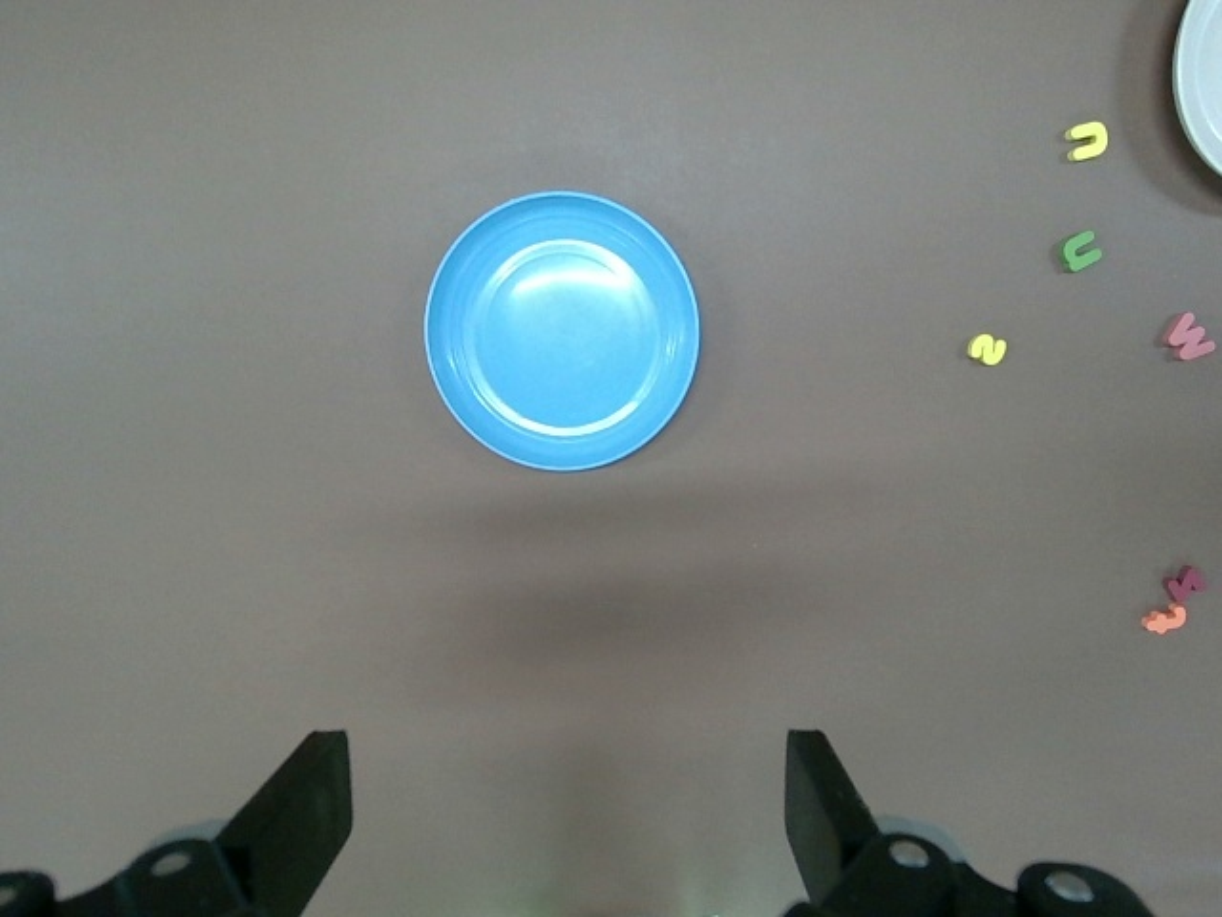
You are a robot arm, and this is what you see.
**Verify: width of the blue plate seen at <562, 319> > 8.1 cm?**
yes

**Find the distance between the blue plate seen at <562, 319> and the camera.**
approx. 21.4 in

